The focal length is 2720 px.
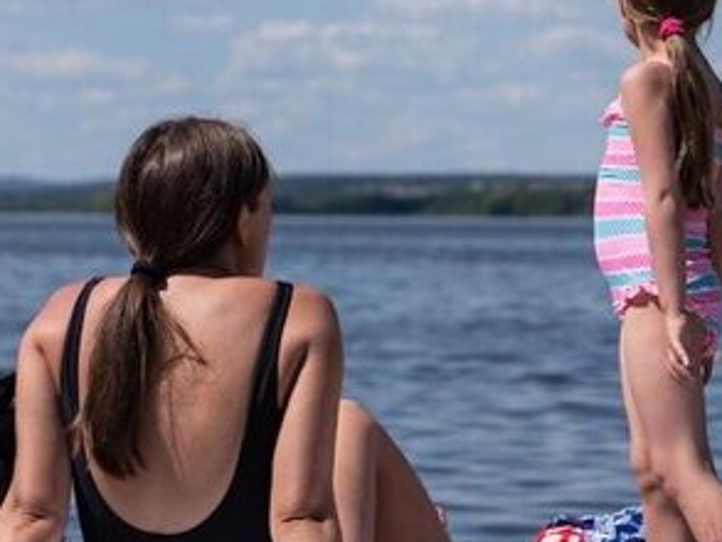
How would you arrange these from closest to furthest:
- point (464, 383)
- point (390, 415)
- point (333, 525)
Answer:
point (333, 525) → point (390, 415) → point (464, 383)

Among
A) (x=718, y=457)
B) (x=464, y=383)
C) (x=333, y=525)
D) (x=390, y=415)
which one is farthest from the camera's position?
(x=464, y=383)

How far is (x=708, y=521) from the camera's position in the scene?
6.56 meters

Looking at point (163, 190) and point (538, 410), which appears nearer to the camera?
point (163, 190)

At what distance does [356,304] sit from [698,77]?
146 feet

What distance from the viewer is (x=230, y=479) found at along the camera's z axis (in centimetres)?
585

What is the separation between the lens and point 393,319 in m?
44.1

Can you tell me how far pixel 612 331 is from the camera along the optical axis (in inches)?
1562

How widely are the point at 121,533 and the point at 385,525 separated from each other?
3.41 feet

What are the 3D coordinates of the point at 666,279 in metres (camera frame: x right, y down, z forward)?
(0.73, 0.02, 6.44)

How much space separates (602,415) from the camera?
2362 cm

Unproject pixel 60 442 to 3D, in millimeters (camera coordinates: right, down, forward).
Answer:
(-650, 371, 5951)

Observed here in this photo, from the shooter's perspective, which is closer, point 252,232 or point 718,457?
point 252,232

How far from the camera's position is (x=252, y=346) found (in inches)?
228

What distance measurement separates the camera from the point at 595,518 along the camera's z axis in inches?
311

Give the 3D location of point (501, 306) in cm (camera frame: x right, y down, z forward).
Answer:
(259, 66, 5007)

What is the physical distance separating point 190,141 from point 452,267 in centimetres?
7265

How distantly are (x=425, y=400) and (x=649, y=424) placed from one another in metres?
18.6

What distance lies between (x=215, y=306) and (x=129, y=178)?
1.17 ft

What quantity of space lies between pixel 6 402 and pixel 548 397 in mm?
19208

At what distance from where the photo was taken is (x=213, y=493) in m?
5.86

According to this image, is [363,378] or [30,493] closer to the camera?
[30,493]

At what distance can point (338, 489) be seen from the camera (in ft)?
21.1
